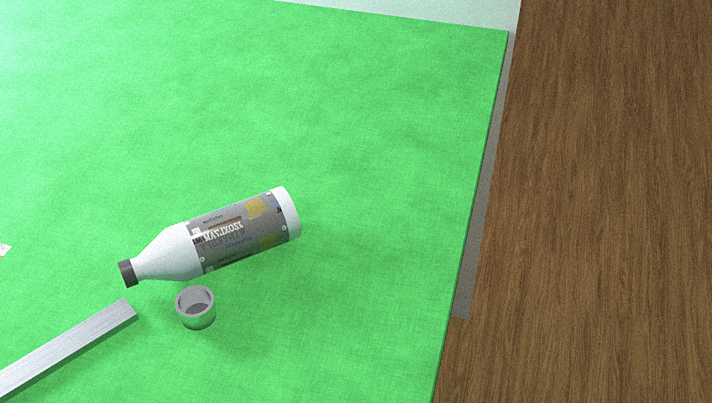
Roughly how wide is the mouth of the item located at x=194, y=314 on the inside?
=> 3.4cm
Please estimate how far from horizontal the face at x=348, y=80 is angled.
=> 0 degrees
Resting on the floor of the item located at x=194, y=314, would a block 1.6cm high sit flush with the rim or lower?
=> Yes
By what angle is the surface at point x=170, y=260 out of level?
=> 54 degrees
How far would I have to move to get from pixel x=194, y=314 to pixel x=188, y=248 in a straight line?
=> 7.1cm
